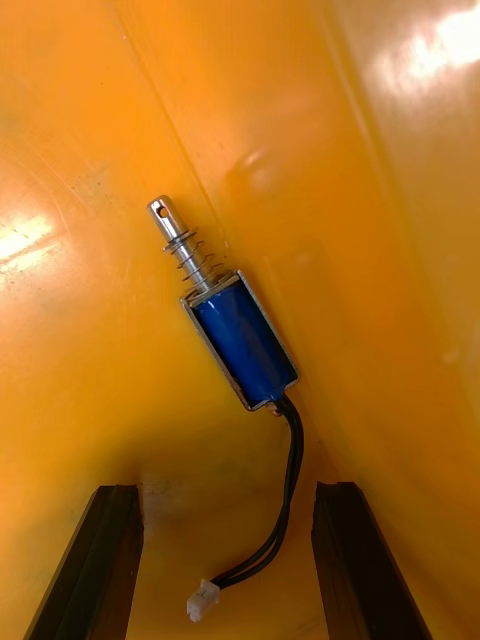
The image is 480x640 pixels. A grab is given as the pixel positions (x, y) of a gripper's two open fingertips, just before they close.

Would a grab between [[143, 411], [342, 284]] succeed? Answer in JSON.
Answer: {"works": true}

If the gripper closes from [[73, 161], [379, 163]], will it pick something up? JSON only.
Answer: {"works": false, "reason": "misses"}

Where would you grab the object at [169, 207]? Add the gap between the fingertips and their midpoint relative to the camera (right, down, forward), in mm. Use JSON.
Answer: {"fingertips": [[146, 339], [282, 257]], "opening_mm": 39, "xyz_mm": [-4, -3, 96]}

